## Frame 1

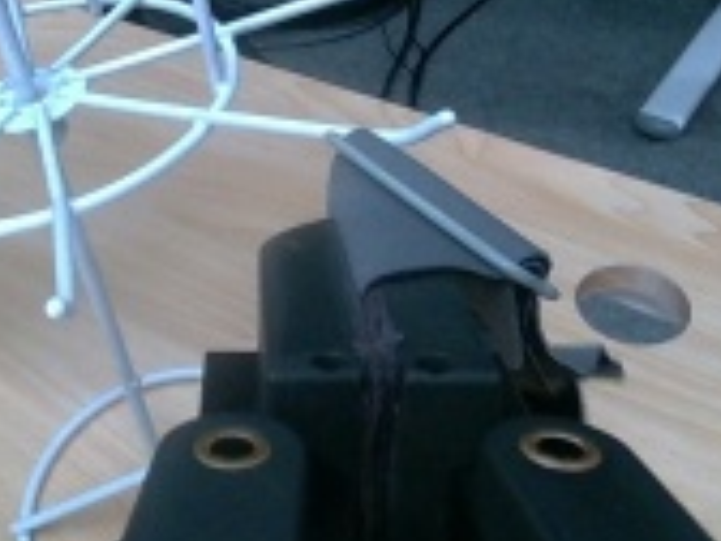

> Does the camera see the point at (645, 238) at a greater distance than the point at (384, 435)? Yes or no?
yes
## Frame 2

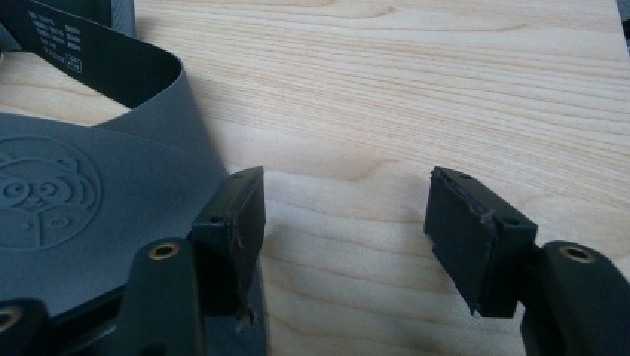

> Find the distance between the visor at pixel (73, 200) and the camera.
7.6cm
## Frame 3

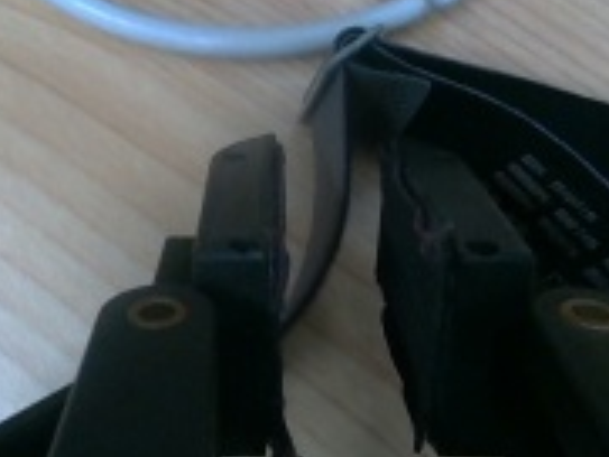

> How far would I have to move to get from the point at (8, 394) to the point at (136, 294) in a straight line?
6.6cm
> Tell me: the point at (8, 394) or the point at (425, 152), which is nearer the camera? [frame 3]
the point at (425, 152)
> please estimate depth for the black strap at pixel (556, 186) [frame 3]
9.8cm
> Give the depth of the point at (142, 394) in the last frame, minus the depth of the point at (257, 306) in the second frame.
-3.9cm
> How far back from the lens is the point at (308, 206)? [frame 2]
11.9cm
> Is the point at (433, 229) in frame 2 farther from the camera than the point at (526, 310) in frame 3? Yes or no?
yes
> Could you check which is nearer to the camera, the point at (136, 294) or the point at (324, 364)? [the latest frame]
the point at (136, 294)
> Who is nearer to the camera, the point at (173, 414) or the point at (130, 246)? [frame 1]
the point at (173, 414)
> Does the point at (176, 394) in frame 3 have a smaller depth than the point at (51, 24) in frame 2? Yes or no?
yes
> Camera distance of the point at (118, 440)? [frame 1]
39.1cm
